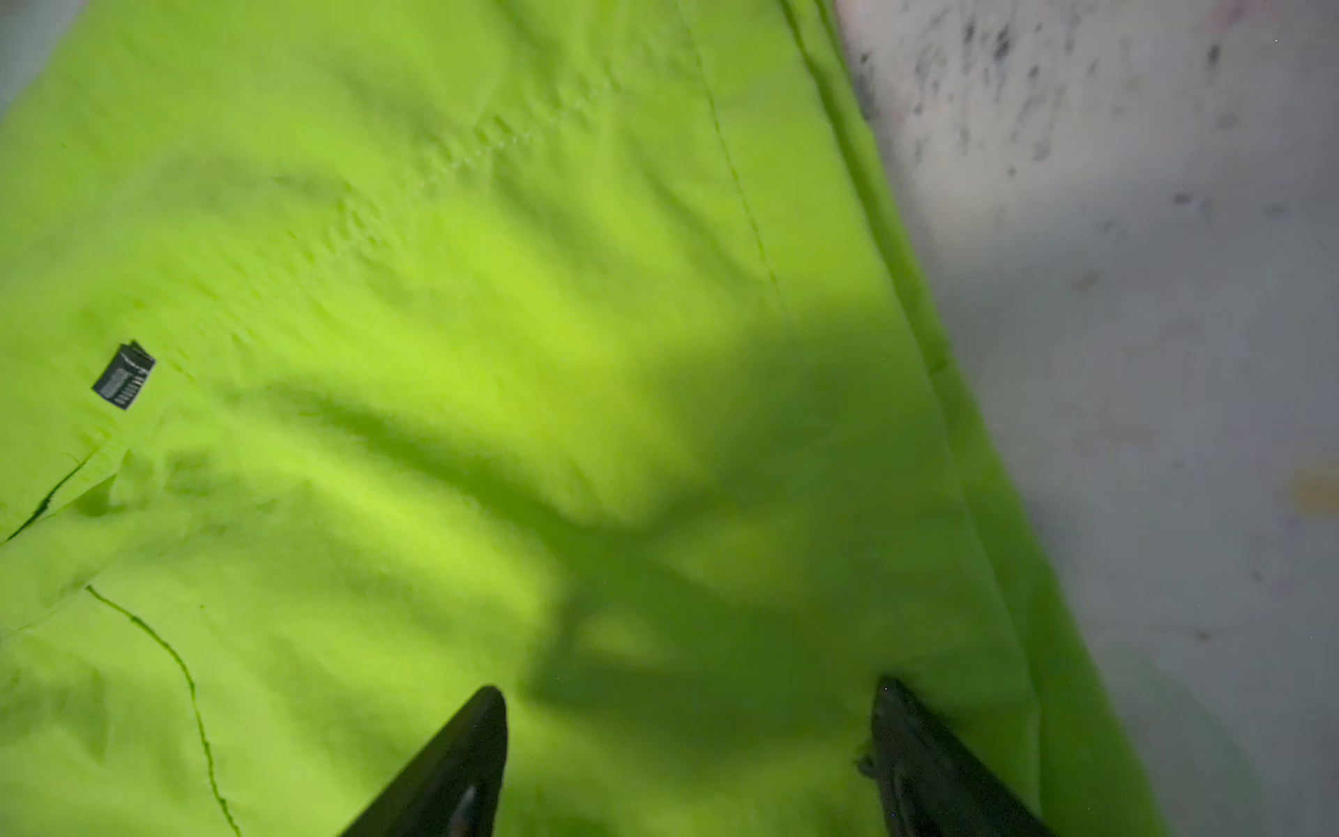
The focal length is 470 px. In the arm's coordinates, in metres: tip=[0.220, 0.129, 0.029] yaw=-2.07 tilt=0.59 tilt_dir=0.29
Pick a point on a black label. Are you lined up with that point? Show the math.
Black label: at (123, 375)
Where the gripper would land: (685, 688)
Offset right in the picture ≈ -0.158 m
Offset up in the picture ≈ 0.064 m
Picture right, in the arm's axes = (cos(yaw), sin(yaw)) = (cos(-2.07), sin(-2.07)) = (-0.479, -0.878)
Picture up, in the arm's axes = (-sin(yaw), cos(yaw)) = (0.878, -0.479)
Move = offset right * picture right + offset up * picture up = -0.158 * (-0.479, -0.878) + 0.064 * (0.878, -0.479) = (0.132, 0.108) m
New position = tip + move = (0.220, 0.129) + (0.132, 0.108) = (0.352, 0.237) m
Distance to move = sqrt(0.132^2 + 0.108^2) = 0.171 m
Lined up (within 0.02 m)? 0.171 >= 0.02, so no
